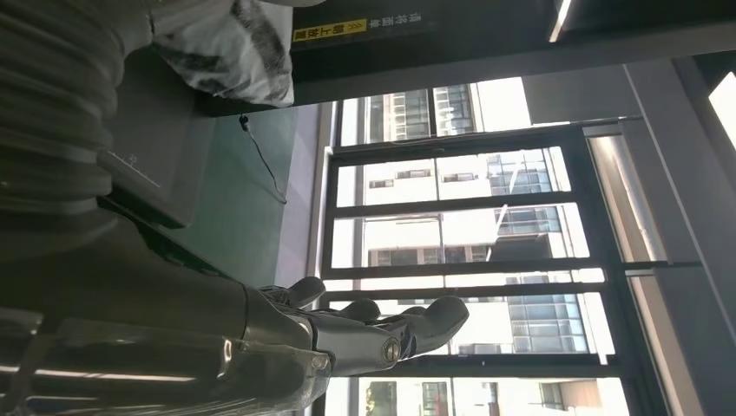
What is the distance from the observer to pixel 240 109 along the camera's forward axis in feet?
1.336

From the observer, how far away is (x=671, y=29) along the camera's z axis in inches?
11.68

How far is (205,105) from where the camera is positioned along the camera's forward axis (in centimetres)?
40.1
